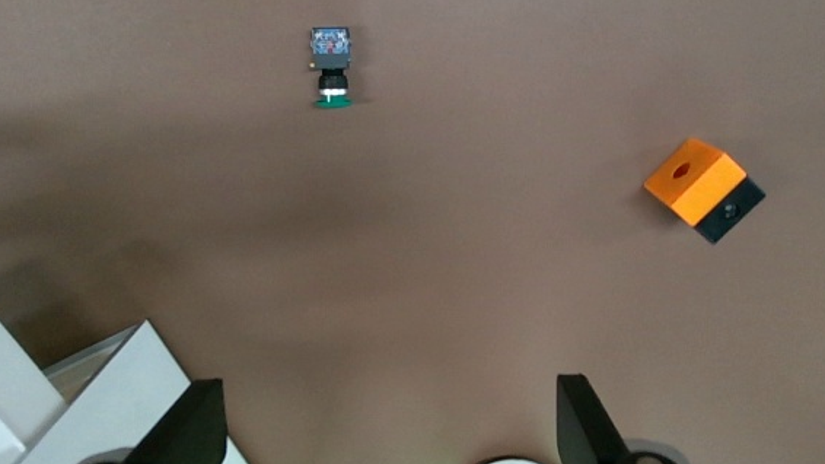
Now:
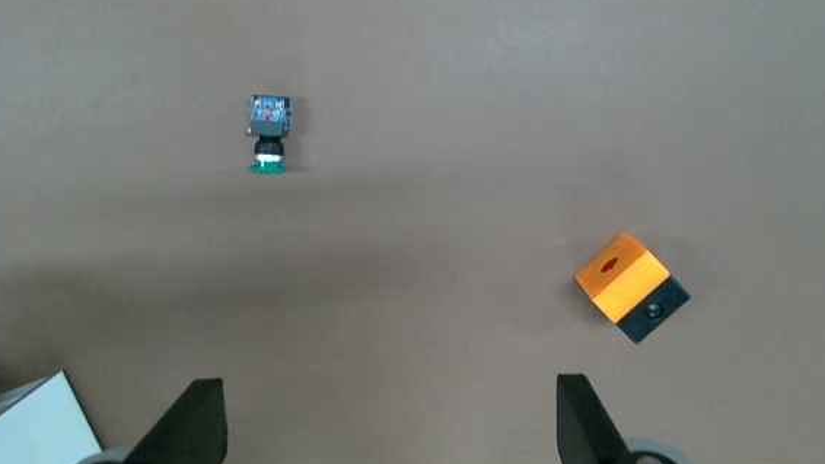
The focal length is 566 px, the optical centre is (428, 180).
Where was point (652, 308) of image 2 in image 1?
[728, 209]
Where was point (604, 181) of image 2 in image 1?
[671, 88]
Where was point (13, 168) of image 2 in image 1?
[73, 125]
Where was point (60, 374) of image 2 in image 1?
[146, 322]
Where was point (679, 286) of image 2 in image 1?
[755, 186]
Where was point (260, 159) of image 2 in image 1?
[325, 94]
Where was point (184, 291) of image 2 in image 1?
[259, 231]
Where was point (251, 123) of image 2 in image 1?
[314, 57]
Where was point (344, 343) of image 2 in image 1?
[420, 268]
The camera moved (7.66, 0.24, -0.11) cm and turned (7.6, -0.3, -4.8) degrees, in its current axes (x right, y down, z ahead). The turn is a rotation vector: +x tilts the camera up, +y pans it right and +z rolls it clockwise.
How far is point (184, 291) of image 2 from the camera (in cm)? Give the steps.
In image 1: (259, 231)
Lens distortion: small
Without the rotation = (259, 231) rotated by (-7.6, 0.3, 4.8) degrees = (252, 293)
Disparity in x = 252 - 184 = 68 px
Pixels from centre = 252 - 428 = -176 px
Depth = (focal length × move right - pixels from centre × move ahead) / disparity = (566 × 7.66 - (-176) × (-0.11)) / 68 = (4335.56 - 19.36) / 68 = 4316.2 / 68 = 63.5 cm
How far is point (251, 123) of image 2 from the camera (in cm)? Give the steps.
In image 1: (314, 57)
Lens distortion: small
Without the rotation = (314, 57) rotated by (-7.6, 0.3, 4.8) degrees = (327, 125)
Disparity in x = 327 - 251 = 76 px
Pixels from centre = 327 - 428 = -101 px
Depth = (focal length × move right - pixels from centre × move ahead) / disparity = (566 × 7.66 - (-101) × (-0.11)) / 76 = (4335.56 - 11.11) / 76 = 4324.45 / 76 = 56.9 cm
